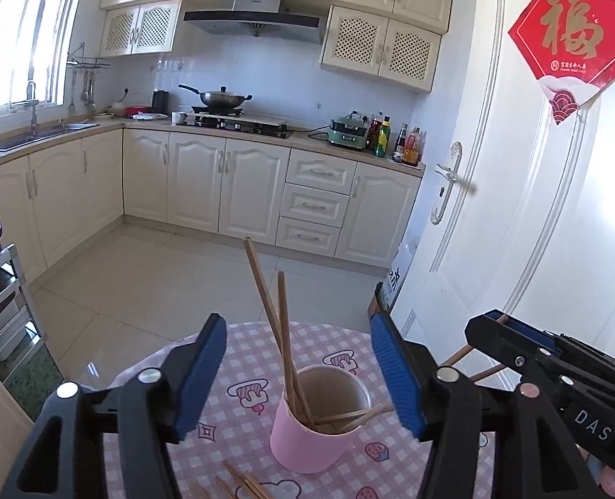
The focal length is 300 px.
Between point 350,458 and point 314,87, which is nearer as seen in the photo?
point 350,458

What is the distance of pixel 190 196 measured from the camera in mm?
1852

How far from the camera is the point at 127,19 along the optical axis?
1456 millimetres

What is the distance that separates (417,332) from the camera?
0.829 meters

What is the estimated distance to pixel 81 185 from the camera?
4.509 feet

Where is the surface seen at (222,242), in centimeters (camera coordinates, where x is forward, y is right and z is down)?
(198.8, -58.2, -4.9)

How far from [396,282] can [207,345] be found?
1.304 meters

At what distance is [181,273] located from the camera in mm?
1613

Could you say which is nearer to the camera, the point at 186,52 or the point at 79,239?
the point at 79,239

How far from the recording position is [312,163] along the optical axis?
5.562 feet

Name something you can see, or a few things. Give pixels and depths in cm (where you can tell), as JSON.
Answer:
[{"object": "pink cylindrical cup", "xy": [311, 440], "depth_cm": 20.8}, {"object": "white door", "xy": [538, 214], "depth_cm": 43.3}, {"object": "pink checked cloth", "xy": [345, 498]}]

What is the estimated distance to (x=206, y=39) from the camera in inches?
70.71

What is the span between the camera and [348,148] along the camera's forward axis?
5.882 feet

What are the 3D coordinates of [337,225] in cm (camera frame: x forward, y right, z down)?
(186.7, 19.0, -15.2)

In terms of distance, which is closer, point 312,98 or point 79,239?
point 79,239

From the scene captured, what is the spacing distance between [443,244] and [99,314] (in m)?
1.480

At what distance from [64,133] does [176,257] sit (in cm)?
107.8

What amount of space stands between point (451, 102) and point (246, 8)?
54.78 inches
